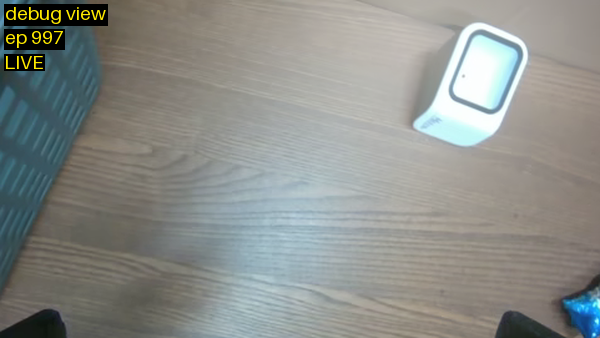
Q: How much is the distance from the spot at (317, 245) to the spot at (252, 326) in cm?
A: 11.9 cm
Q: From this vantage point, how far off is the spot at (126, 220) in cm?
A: 43.4 cm
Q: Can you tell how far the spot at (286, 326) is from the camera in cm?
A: 45.6 cm
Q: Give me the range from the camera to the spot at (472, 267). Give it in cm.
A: 52.6 cm
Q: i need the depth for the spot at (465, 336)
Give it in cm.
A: 50.7 cm
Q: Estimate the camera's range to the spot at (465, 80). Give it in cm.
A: 48.8 cm
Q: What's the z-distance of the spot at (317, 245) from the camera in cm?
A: 48.2 cm
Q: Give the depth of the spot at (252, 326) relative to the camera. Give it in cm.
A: 44.7 cm
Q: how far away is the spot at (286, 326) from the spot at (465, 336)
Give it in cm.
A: 23.0 cm
